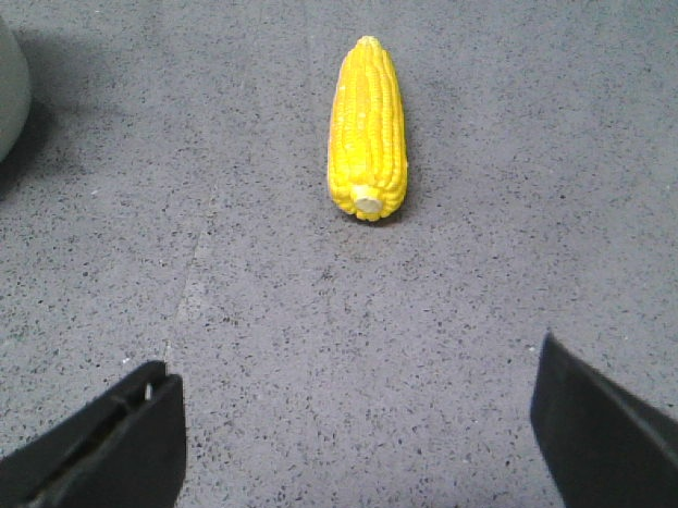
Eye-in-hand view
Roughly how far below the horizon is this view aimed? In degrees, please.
53 deg.
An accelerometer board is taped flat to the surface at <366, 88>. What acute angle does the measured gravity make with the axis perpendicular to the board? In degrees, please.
5 deg.
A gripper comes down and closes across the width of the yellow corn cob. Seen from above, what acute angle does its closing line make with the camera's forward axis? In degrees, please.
88 deg.
